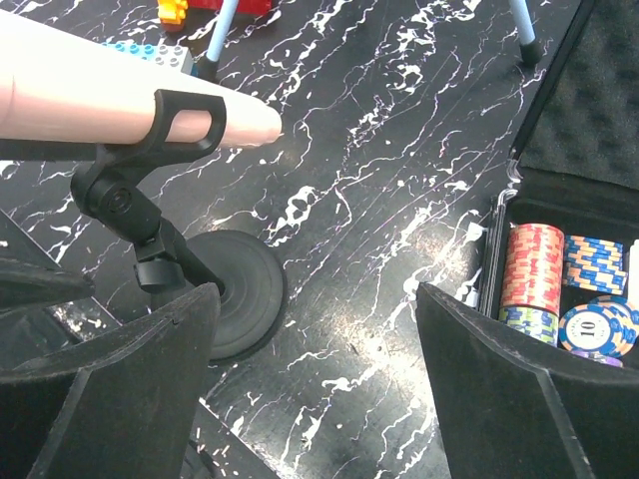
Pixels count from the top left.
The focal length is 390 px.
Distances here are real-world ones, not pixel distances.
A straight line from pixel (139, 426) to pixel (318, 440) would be 233 mm long.
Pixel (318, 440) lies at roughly 289 mm from the camera.
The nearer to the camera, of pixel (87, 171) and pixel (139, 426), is pixel (139, 426).
